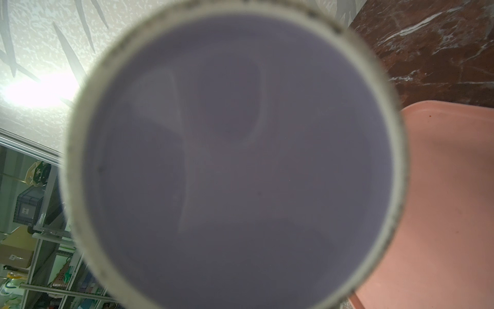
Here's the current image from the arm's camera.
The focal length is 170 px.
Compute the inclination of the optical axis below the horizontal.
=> approx. 22°
